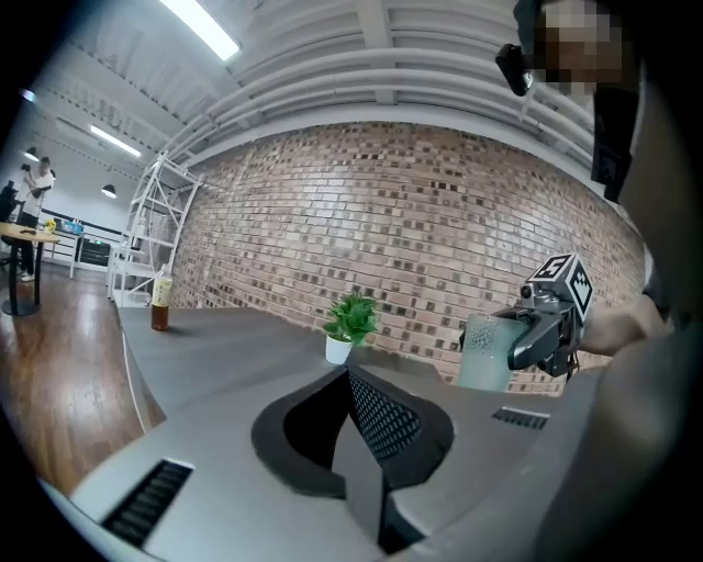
the brick wall at column 441, row 218 depth (from camera) (m): 0.83
the spot at column 307, row 160 depth (from camera) (m): 1.09
camera depth of the spot at column 268, row 197 (m): 1.13
3D distance between the spot at column 338, row 265 and the brick wall at column 441, row 218 (m): 0.64
farther from viewpoint the spot at column 338, row 265 vs the spot at column 254, row 180: spot at column 254, row 180
